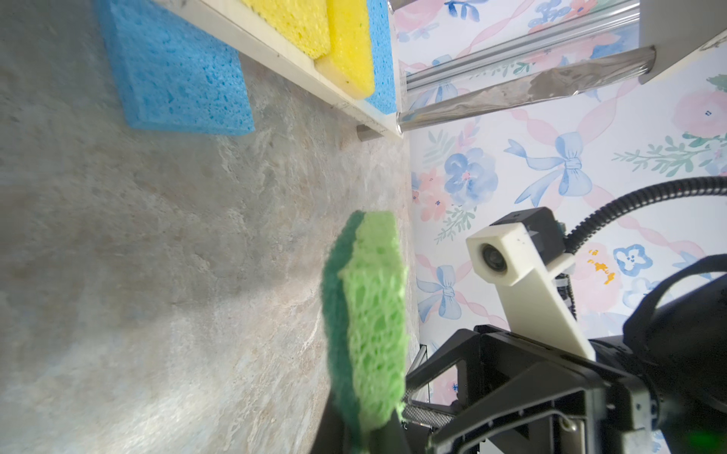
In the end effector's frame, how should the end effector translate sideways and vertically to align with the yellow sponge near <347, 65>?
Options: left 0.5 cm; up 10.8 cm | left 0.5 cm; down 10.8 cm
left 0.5 cm; up 10.8 cm
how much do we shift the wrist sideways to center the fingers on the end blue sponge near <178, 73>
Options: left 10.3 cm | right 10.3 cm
left 10.3 cm
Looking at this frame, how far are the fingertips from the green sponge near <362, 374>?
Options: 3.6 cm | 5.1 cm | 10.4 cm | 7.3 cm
3.6 cm
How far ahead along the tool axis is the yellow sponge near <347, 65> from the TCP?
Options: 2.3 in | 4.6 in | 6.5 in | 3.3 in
6.5 in
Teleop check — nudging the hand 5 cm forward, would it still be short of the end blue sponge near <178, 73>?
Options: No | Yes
Yes
